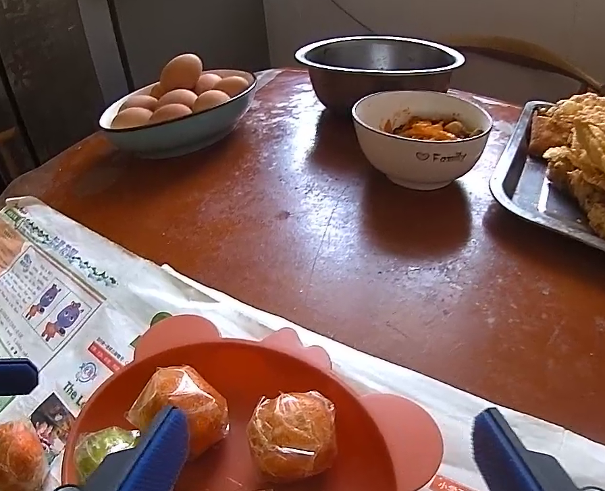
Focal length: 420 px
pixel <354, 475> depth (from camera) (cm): 15.3
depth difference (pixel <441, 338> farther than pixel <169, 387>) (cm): 5.7
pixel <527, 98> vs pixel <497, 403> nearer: pixel <497, 403>
